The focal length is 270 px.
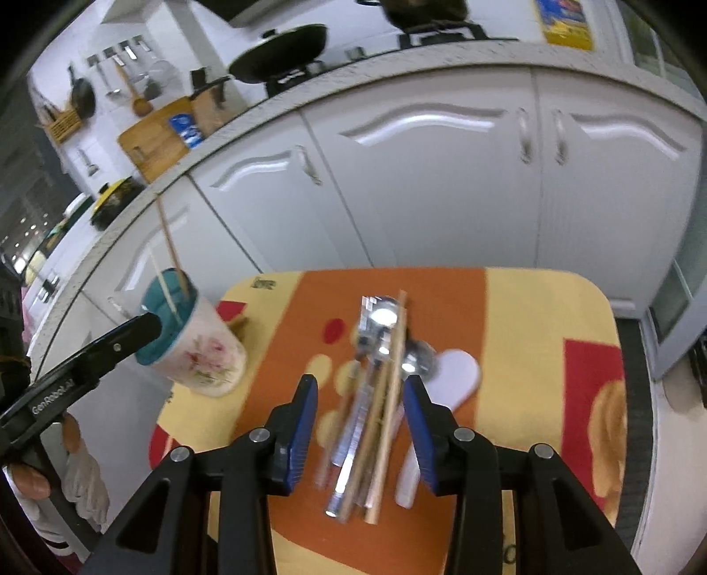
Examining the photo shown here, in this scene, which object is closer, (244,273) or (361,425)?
(361,425)

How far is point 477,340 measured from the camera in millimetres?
249

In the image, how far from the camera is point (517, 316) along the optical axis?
0.25 meters

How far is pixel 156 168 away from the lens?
0.73 meters

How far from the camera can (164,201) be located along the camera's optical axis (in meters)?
0.60

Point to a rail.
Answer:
(110, 52)

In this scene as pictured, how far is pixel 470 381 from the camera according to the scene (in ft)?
0.69

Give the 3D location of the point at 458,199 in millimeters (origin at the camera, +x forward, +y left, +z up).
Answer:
(507, -216, 239)

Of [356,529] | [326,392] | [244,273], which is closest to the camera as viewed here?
[356,529]

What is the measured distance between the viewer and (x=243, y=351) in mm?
348

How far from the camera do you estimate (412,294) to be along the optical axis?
314mm

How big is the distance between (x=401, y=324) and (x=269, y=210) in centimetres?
60.2

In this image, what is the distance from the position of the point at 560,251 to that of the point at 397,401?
561mm

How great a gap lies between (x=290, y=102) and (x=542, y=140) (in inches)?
18.80

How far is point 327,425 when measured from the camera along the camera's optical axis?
0.828 ft

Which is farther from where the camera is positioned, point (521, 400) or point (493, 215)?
point (493, 215)

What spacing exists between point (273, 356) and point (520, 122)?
547 mm

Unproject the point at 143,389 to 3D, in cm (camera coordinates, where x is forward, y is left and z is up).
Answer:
(57.2, 59.5, -21.2)
